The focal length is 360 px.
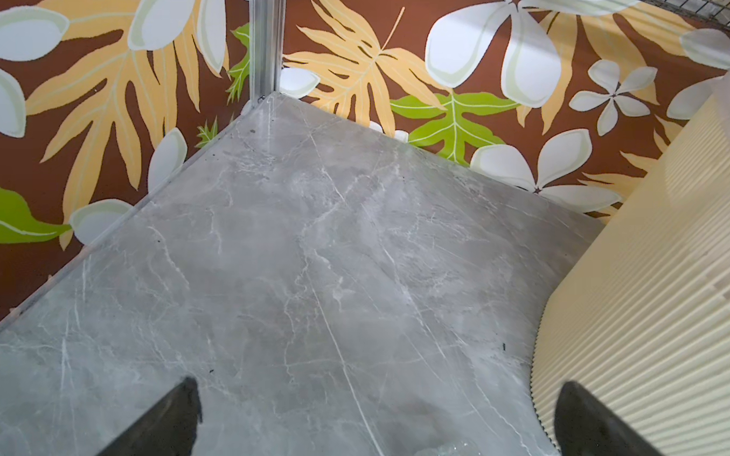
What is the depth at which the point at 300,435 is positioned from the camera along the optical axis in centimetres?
28.8

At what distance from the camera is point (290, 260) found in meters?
0.38

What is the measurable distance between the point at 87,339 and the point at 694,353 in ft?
1.35

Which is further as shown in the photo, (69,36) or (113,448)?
(69,36)

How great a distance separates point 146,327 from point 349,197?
246 mm

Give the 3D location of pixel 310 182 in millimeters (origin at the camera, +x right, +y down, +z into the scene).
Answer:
(-69, -56, 463)

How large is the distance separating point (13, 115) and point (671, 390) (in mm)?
474

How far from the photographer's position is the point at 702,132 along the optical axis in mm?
231

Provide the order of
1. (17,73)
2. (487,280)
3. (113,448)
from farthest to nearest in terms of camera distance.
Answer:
(487,280), (17,73), (113,448)

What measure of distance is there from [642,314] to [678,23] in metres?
0.36

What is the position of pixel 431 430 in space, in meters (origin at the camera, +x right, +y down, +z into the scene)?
(0.056, 0.155, 0.310)

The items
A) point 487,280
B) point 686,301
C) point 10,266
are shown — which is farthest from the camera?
point 487,280

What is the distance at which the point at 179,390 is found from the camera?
9.3 centimetres

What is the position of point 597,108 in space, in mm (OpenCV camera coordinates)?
(317, -153, 474)

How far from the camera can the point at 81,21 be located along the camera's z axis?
0.28 metres

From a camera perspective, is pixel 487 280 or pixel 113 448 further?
pixel 487 280

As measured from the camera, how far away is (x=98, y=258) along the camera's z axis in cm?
34.0

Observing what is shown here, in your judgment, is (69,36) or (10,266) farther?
(10,266)

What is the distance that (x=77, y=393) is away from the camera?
27.6cm

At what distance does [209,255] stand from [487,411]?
11.51 inches

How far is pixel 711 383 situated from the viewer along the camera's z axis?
0.20m

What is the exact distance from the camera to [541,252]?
471 millimetres

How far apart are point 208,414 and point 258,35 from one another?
46.7 cm
